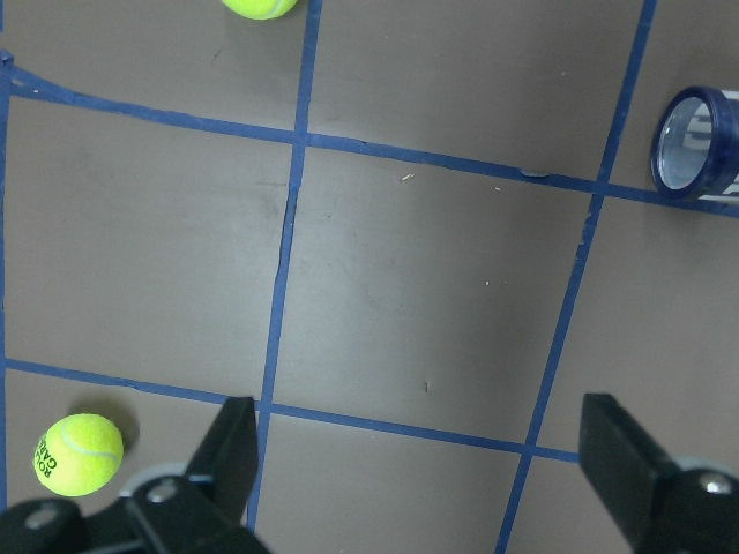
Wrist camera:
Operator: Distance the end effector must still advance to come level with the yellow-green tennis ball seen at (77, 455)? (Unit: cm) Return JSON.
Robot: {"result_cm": 24.4}
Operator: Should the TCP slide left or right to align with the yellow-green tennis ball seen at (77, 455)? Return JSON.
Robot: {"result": "left"}
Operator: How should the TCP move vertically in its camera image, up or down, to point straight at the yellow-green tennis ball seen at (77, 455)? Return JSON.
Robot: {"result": "down"}
